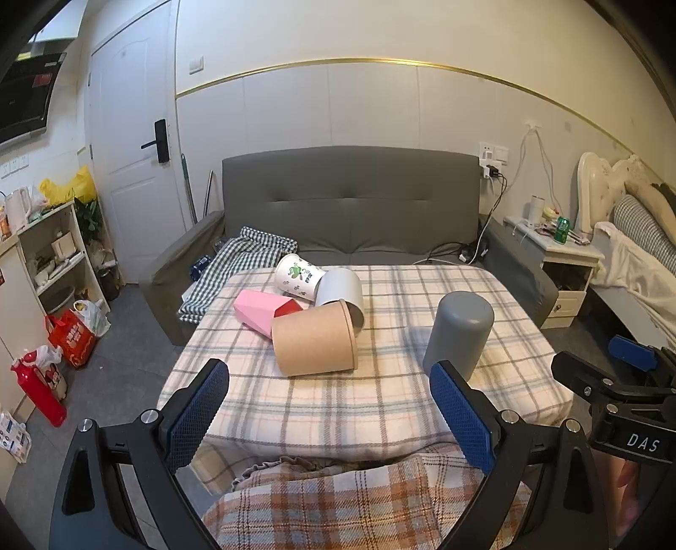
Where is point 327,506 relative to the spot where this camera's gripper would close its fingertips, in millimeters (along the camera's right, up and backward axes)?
(-1, -124, -11)

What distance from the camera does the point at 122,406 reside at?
0.75m

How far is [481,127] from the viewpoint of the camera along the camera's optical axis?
2.886ft

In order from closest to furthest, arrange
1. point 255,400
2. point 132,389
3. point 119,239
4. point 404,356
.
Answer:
point 255,400
point 404,356
point 132,389
point 119,239

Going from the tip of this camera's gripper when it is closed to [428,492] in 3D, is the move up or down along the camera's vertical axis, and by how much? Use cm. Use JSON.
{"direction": "down", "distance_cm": 12.5}

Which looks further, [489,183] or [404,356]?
[489,183]

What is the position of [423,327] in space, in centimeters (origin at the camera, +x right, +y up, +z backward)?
(14.6, -5.9, -37.9)

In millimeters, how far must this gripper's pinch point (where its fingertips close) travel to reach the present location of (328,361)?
155

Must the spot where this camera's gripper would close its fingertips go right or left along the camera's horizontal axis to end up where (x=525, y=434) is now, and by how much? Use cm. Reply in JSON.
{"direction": "right", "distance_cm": 6.0}

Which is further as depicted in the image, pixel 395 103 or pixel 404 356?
pixel 395 103

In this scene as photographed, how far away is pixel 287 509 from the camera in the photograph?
13.8 cm

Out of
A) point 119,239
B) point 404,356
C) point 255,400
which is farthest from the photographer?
point 119,239

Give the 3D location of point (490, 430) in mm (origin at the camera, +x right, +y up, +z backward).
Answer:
(49, -43, -59)

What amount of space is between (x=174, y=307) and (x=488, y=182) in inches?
57.48

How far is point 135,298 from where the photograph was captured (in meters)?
1.44

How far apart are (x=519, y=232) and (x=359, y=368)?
1126 mm

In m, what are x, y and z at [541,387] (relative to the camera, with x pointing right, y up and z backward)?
(0.290, -0.133, -0.247)

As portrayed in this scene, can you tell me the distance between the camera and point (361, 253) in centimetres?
109.1

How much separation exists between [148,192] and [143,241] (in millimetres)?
356

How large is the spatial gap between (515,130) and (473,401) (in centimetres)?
140.3

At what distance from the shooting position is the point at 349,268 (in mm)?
552

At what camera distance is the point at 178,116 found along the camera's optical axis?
3.169ft

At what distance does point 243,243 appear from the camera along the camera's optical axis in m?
1.01

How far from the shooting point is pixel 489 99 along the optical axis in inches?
31.05

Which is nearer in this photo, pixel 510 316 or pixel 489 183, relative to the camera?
pixel 510 316

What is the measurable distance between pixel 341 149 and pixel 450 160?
458mm

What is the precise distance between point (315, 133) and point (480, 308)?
1066 mm
